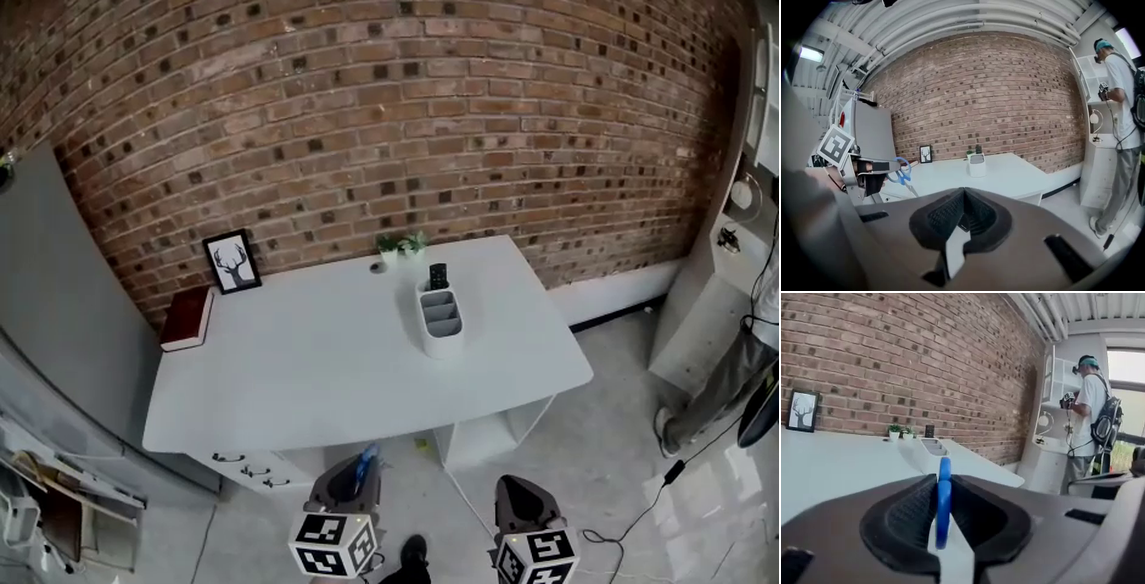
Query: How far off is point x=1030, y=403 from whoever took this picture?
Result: Approx. 78.4 inches
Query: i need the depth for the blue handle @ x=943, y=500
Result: Approx. 4.0 inches
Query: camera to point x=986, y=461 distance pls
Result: Approx. 29.6 inches
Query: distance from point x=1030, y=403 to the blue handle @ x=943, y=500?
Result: Approx. 89.0 inches
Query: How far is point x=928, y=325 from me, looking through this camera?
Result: Approx. 25.8 inches
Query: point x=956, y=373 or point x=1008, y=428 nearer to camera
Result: Point x=956, y=373
